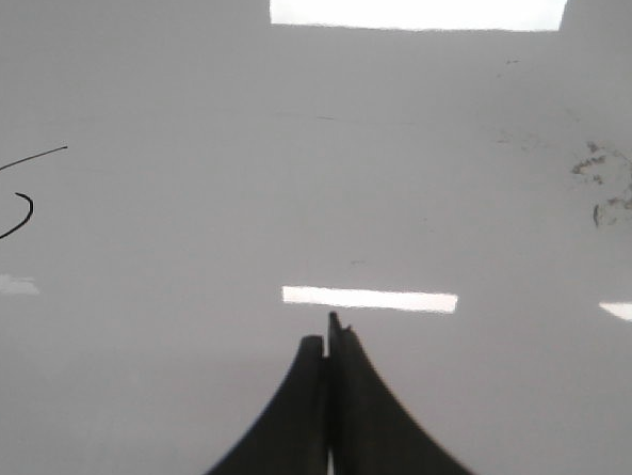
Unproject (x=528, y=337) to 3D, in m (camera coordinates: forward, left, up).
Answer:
(0.329, -0.132, -0.062)

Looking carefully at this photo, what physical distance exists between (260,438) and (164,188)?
0.29 meters

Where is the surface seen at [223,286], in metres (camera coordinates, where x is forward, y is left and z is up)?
(0.336, 0.059, -0.031)

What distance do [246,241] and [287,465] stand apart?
0.28 m

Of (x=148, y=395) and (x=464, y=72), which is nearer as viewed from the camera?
(x=148, y=395)

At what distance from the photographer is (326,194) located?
0.35 m

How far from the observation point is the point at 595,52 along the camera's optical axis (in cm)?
35.8

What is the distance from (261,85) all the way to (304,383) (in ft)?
0.98

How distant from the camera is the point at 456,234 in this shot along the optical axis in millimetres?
340

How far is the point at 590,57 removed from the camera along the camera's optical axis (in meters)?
0.36

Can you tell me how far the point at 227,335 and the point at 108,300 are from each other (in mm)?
79

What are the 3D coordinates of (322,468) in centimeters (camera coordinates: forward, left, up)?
(7.3, -0.1, -3.1)

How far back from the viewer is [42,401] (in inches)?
12.81

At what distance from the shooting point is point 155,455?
1.048 feet

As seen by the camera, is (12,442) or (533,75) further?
(533,75)

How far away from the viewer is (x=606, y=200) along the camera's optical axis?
34.2cm

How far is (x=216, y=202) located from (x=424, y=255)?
14.0 cm

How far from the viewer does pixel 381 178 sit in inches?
13.68

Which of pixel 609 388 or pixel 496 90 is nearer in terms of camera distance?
pixel 609 388

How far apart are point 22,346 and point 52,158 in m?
0.12

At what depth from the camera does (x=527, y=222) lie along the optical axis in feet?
1.12
